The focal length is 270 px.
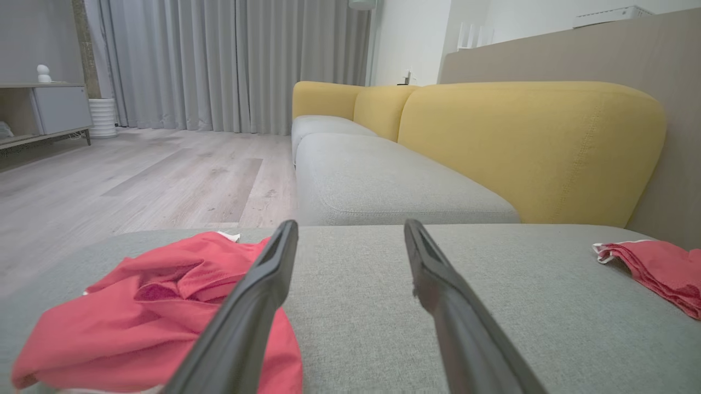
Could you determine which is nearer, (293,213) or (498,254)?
(498,254)

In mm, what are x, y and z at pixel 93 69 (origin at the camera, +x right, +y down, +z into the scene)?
(-2297, -1255, 2263)

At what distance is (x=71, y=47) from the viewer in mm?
2240

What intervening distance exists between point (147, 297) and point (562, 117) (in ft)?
2.894

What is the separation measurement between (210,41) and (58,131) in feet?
5.980

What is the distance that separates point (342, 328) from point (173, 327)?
0.129 m

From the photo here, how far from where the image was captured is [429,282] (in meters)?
0.080

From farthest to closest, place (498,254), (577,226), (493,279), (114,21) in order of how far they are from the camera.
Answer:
1. (114,21)
2. (577,226)
3. (498,254)
4. (493,279)

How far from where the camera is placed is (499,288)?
299 millimetres

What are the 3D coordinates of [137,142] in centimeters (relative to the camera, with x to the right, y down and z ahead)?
(-197.0, -62.4, 241.4)

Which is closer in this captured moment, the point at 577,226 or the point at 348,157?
the point at 577,226

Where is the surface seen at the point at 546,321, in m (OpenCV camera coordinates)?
(0.193, 0.111, 0.258)

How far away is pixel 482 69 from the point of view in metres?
1.385

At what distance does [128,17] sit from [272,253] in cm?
403.6

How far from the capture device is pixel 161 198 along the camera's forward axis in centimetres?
134.3

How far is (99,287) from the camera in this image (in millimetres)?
203

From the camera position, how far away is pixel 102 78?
2724mm

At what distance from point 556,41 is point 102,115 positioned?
334.7 cm

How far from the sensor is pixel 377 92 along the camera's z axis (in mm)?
2062

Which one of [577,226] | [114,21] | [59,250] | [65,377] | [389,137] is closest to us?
[65,377]

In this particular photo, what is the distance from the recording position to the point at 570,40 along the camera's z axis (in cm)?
93.5

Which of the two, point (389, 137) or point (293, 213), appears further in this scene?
point (389, 137)

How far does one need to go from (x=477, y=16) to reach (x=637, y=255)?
1.880m
